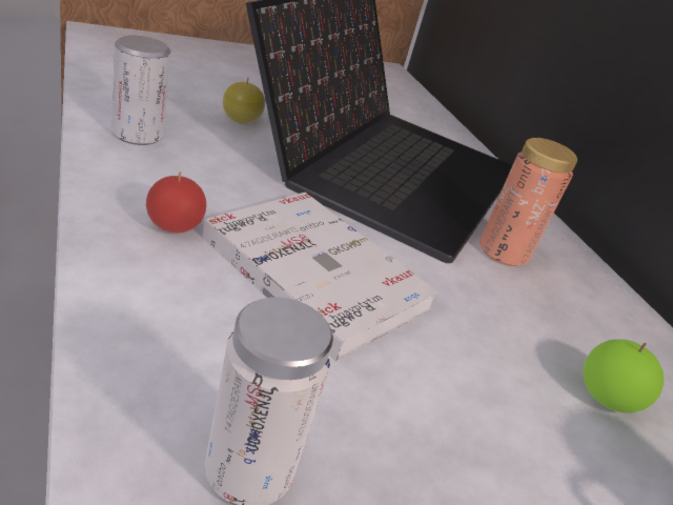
- Camera-to-pixel column 272, row 343 range?
- 35.6 centimetres or so.
- Camera distance of the jar at column 528, row 201?
- The camera is 71.3 centimetres from the jar at column 528, row 201.
- quick q: the book at column 321, row 267 under 100 centimetres from the cam? Write 1 for yes and 0 for no.
- 1
- what depth is the can at column 140, row 89 at
- I'd say 75.1 centimetres.
